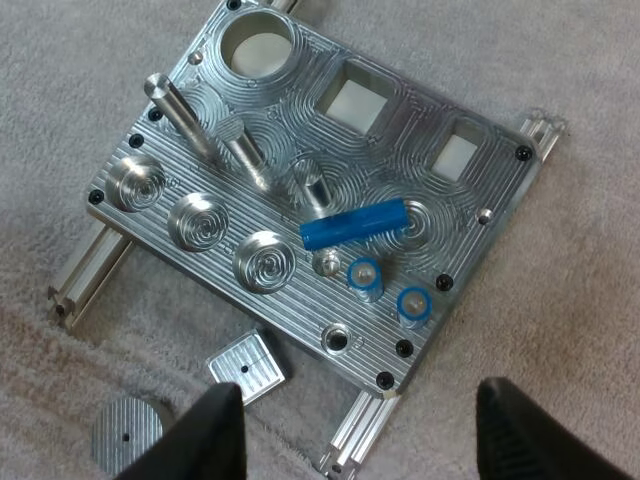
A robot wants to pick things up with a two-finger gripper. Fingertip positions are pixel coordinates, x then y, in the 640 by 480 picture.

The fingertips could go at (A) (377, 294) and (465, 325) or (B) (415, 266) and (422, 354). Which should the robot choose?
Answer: B

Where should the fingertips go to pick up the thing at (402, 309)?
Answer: [[390, 324], [439, 298]]

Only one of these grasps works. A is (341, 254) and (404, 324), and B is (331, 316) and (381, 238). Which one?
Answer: B

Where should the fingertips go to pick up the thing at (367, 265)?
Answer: [[331, 315], [402, 253]]

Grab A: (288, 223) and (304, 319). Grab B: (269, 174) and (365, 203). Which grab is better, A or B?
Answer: B

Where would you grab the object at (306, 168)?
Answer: [[287, 201], [343, 176]]

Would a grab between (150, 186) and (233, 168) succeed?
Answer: No

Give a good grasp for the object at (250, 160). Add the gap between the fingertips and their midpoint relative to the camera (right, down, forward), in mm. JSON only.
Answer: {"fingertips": [[218, 166], [269, 132]], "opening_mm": 39, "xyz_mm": [-53, -63, 384]}

